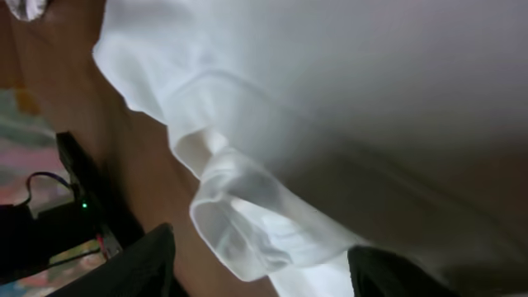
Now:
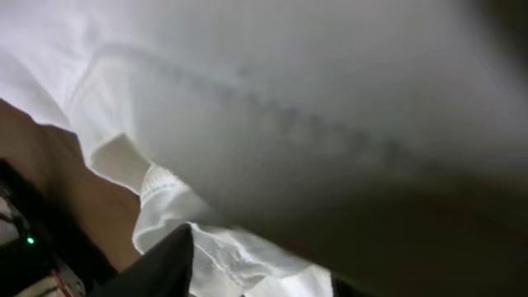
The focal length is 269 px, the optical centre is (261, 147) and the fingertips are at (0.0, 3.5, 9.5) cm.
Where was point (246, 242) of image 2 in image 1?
[279, 229]
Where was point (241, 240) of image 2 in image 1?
[275, 226]
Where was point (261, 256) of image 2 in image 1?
[290, 243]
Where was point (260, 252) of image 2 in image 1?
[289, 239]
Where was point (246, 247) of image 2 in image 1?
[278, 233]
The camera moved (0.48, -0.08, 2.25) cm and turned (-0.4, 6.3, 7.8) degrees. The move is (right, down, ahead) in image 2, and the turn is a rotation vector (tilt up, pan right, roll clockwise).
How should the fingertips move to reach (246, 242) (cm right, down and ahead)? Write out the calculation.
Same point in image 1: (279, 229)
Lens distortion: small
With the camera's turn undone = (279, 229) rotated by (0.4, -6.3, -7.8) degrees = (260, 225)
Parallax in y = 225 - 242 = -17 px
Pixels from centre = 225 - 147 = 78 px
Depth = (focal length * move down - pixels from centre * move ahead) / parallax = (269 * (-0.08) - 78 * 2.25) / (-17) = (-21.52 - 175.5) / (-17) = -197.02 / (-17) = 11.6 cm
Right of the camera = (x - centre x) * depth / focal length = (246 - 261) * 11.6 / 269 = -0.6 cm
Down from the camera = (y - centre y) * depth / focal length = (242 - 147) * 11.6 / 269 = 4.1 cm
From the fingertips = (right, down, depth) - fingertips = (-0.6, 4.1, 11.6) - (0.0, 3.5, 9.5) = (-0.6, 0.6, 2.1) cm
If I closed now, would that point be between the fingertips? no
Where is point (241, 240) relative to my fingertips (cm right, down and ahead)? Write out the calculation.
Same point in image 1: (275, 226)
Lens distortion: small
With the camera's turn undone = (275, 226) rotated by (0.4, -6.3, -7.8) degrees = (256, 223)
Parallax in y = 223 - 240 = -17 px
Pixels from centre = 223 - 147 = 76 px
Depth = (focal length * move down - pixels from centre * move ahead) / parallax = (269 * (-0.08) - 76 * 2.25) / (-17) = (-21.52 - 171) / (-17) = -192.52 / (-17) = 11.3 cm
Right of the camera = (x - centre x) * depth / focal length = (241 - 261) * 11.3 / 269 = -0.8 cm
Down from the camera = (y - centre y) * depth / focal length = (240 - 147) * 11.3 / 269 = 3.9 cm
From the fingertips = (right, down, depth) - fingertips = (-0.8, 3.9, 11.3) - (0.0, 3.5, 9.5) = (-0.8, 0.4, 1.8) cm
If I closed now, would that point be between the fingertips? maybe
